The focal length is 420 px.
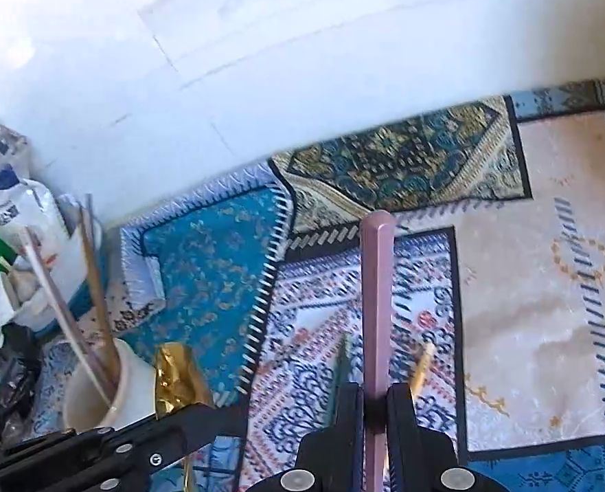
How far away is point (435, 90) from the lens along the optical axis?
1.168ft

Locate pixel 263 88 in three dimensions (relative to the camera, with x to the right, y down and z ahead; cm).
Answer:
(-4.1, -15.2, 39.2)

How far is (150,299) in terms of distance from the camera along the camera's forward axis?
1.492 ft

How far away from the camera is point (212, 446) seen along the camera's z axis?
32.0cm

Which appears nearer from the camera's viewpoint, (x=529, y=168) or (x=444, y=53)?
(x=444, y=53)

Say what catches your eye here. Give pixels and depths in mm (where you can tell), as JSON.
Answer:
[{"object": "cup", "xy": [105, 396]}, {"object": "pink chopstick-like utensil", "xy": [378, 306]}, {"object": "tiled wall", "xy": [311, 45], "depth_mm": 348}, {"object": "gold spoon", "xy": [177, 382], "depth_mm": 178}]

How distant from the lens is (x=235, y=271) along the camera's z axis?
1.474 ft

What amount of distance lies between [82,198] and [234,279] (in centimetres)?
29.6

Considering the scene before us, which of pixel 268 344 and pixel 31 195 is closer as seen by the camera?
pixel 268 344

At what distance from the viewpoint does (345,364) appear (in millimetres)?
319

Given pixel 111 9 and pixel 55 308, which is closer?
pixel 55 308

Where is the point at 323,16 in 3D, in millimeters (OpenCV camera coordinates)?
(11, -196, 325)

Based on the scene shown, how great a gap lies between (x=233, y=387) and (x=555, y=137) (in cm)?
37.0

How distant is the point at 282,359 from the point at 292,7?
0.298 m

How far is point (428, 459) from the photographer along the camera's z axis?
0.260 ft

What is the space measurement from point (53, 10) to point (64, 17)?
0.65 inches

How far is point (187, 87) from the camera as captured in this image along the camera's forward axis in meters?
0.401

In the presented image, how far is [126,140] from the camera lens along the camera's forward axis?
467mm
